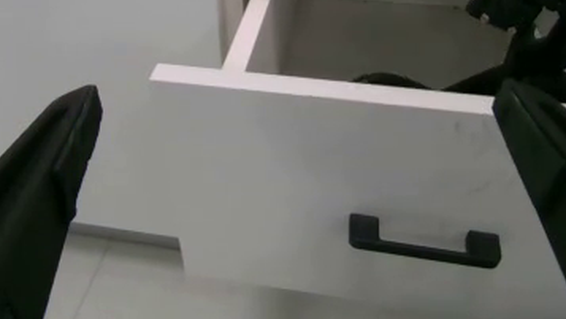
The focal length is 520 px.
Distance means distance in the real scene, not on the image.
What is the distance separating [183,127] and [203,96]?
0.106 feet

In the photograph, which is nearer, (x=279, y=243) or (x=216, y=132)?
(x=216, y=132)

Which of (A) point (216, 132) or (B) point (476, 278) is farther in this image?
(B) point (476, 278)

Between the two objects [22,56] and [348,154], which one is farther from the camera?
[22,56]

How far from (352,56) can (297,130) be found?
31.4 centimetres

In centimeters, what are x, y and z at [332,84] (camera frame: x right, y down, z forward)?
(2.9, -4.5, 31.1)

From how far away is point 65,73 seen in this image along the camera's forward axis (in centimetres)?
55.4

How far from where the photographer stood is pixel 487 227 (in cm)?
36.2

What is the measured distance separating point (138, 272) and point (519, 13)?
0.633m

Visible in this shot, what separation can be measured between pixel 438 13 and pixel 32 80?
0.497m

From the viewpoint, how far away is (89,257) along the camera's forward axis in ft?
2.605

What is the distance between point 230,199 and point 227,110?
0.271 ft

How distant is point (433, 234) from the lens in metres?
0.374

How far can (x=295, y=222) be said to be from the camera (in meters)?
0.388

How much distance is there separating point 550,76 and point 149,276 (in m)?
0.612

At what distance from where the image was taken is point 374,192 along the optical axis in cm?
35.4

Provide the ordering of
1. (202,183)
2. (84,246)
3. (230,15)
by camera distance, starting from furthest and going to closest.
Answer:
(84,246) > (230,15) > (202,183)

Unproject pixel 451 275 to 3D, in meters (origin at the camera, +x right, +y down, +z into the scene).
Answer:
(0.126, 0.087, 0.403)

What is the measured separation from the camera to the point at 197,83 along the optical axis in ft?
1.018

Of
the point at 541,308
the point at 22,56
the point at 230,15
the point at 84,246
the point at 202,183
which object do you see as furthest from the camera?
the point at 84,246

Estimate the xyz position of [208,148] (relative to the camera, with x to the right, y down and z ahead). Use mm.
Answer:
(-50, -8, 347)

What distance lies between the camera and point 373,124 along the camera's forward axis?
31.4 centimetres

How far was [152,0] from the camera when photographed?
1.569 feet
